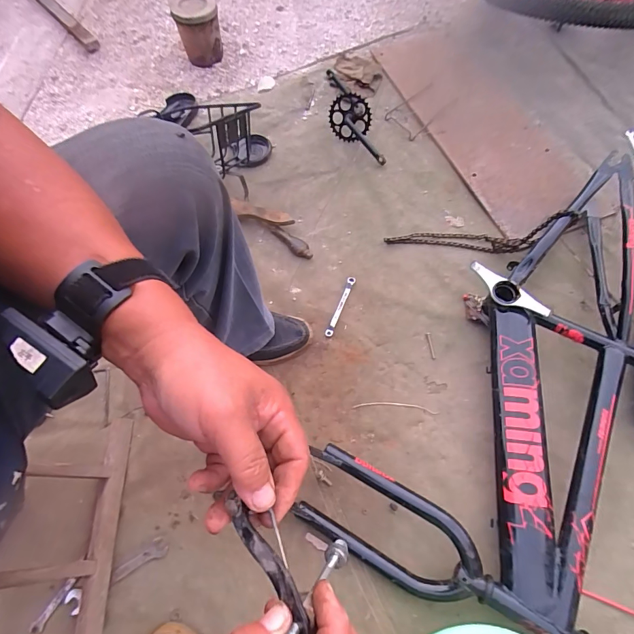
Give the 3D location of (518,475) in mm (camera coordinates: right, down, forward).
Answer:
(307, 241, 580)

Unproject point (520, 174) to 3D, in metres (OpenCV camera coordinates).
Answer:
(0.455, -0.318, 0.851)

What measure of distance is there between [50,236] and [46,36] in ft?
4.832

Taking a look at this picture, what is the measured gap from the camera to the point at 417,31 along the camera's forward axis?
105.7cm

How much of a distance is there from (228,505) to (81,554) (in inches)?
22.03

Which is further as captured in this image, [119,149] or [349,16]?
[349,16]

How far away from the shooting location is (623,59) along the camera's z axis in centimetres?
94.1

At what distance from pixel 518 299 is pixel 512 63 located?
2.211 ft

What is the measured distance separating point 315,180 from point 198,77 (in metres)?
0.586

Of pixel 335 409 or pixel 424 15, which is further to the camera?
pixel 424 15

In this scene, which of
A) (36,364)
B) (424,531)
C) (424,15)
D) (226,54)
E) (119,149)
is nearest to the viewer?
(36,364)

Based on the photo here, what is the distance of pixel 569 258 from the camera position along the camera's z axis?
789mm

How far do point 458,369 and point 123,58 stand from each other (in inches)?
52.77

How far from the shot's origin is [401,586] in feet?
1.882

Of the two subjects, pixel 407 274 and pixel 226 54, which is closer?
pixel 407 274

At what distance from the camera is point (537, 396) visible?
62.4 centimetres

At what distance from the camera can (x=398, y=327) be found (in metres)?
0.756

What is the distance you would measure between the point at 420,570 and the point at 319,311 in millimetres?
474

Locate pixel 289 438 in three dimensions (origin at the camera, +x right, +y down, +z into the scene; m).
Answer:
(-0.018, 0.080, 0.250)

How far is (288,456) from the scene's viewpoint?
24.9cm

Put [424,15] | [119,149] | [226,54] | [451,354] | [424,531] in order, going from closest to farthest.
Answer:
[119,149] < [424,531] < [451,354] < [424,15] < [226,54]

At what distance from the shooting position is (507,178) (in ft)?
2.798

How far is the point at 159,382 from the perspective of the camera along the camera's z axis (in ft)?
0.773
